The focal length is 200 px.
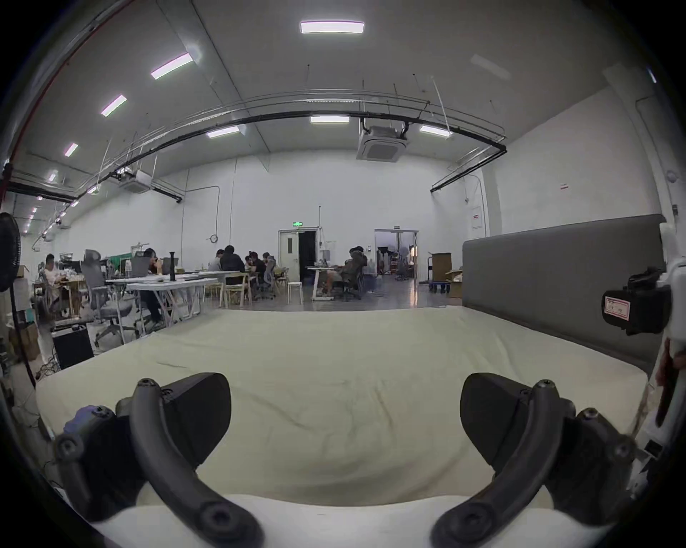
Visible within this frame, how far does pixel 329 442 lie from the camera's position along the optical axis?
0.983 feet

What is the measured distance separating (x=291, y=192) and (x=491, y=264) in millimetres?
7244

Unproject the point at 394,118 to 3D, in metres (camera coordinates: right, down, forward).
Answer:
(1.002, -3.059, 3.131)

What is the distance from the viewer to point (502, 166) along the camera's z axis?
559.6cm

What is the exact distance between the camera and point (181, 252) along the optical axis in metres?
6.70

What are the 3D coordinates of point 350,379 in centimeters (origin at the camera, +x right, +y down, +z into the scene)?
(2.1, 30.7, 54.6)

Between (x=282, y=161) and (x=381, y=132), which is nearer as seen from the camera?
(x=381, y=132)

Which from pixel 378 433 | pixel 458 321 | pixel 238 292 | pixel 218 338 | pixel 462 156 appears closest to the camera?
pixel 378 433

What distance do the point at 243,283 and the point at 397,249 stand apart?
224.97 inches

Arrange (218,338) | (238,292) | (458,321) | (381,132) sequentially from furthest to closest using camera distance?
(238,292) > (381,132) > (458,321) > (218,338)

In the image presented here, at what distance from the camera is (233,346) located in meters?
0.74

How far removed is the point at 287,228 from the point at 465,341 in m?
7.10

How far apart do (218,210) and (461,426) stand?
8.77 m

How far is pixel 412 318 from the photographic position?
117.8 cm

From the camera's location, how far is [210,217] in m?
6.77

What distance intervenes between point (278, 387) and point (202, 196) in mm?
9088

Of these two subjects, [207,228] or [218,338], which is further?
[207,228]

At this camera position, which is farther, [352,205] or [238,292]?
[352,205]

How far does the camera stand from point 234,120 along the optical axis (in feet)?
9.64

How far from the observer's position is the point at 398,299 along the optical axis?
4761mm

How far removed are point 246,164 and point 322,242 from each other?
4.55 meters

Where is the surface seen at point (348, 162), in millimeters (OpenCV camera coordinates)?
(203, -4342, 7083)

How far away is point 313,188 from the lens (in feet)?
23.18
